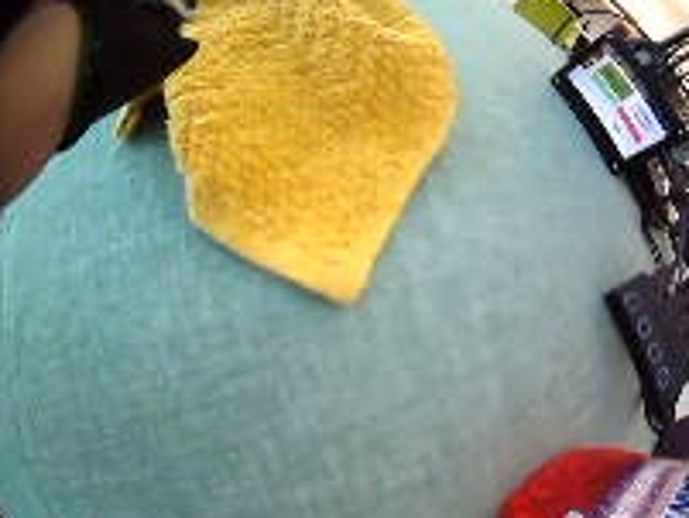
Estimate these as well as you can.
Looking at this photo, what's the depth of point (423, 461)? [millimeters] Tell me briefly.
=> That's 86 mm.
How far away from the viewer does point (296, 509) sit? [millimeters] Tell me briefly.
=> Maybe 71 mm.
I want to know how far point (395, 451) is from the camera. [millimeters] Tell me briefly.
=> I'd estimate 86 mm.
What's the range from the camera to point (601, 379)? [millimeters] Tell me briefly.
=> Depth: 104 mm.
Distance of point (478, 351) from the lens? [millimeters] Tell me briefly.
=> 104 mm.
What is the depth value of point (574, 396)? [millimeters] Tell me briefly.
=> The camera is 101 mm from point (574, 396).
From where this photo was taken, how far away is point (395, 231)? [millimeters] Tell me briefly.
=> I'd say 114 mm.
